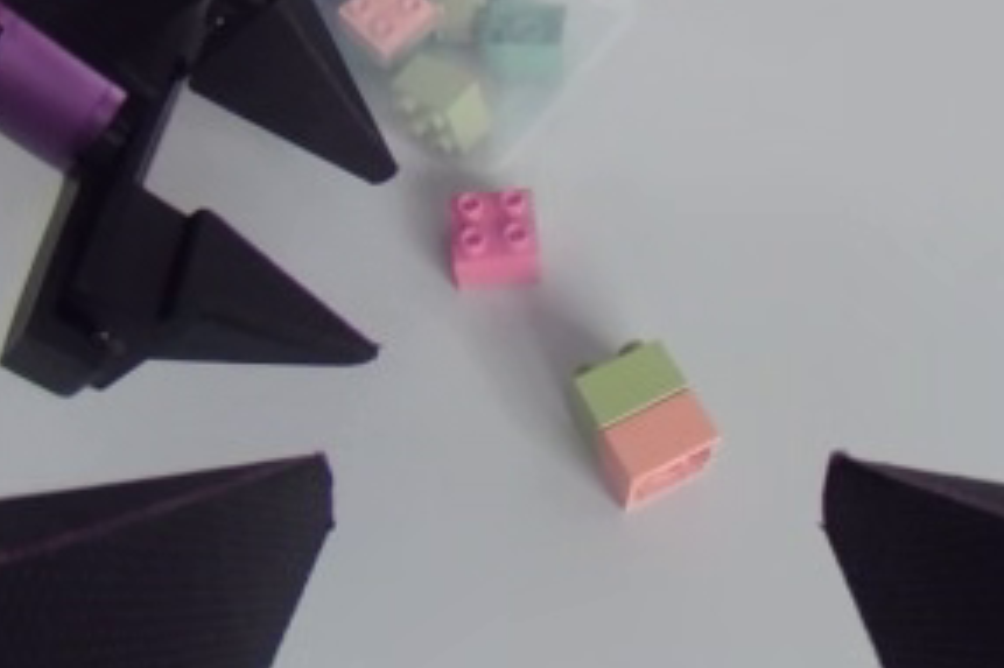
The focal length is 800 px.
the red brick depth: 28.9 cm
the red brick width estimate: 3.2 cm
